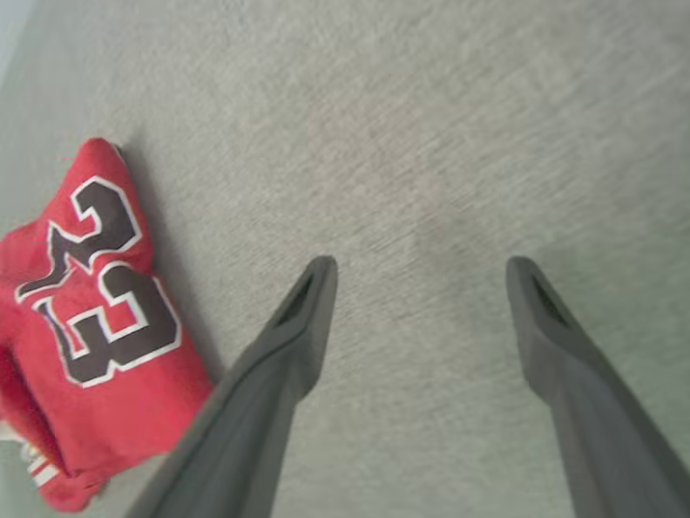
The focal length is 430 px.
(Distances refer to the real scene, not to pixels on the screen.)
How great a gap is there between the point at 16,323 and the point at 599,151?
0.298 meters

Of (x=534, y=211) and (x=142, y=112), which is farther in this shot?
(x=142, y=112)

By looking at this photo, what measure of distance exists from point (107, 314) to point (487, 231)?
0.539ft

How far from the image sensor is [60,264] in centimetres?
22.0

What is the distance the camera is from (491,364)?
0.120m

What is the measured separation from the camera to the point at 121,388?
0.672 feet

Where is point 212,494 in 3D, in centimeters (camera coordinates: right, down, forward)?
(-1.8, 3.2, 6.1)

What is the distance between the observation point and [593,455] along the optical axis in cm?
5.9

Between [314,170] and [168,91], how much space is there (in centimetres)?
10.3

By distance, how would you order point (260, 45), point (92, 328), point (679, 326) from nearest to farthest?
point (679, 326) < point (260, 45) < point (92, 328)

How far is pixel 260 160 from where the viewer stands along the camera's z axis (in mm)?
171

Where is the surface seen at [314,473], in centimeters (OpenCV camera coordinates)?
(-1.2, 8.5, 17.4)

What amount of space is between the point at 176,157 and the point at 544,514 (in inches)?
7.98

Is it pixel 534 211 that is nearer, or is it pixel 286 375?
pixel 286 375

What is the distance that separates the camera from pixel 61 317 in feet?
0.688

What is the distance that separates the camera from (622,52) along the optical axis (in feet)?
0.297

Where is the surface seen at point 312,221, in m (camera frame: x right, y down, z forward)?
(-0.011, -0.014, 0.157)

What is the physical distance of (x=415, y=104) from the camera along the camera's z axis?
0.127 metres

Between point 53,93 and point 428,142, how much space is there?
12.26 inches

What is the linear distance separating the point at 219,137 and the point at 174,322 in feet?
0.271

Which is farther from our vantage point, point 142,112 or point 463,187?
point 142,112

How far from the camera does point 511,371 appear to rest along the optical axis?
116mm

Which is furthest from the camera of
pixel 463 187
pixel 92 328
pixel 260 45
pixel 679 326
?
pixel 92 328
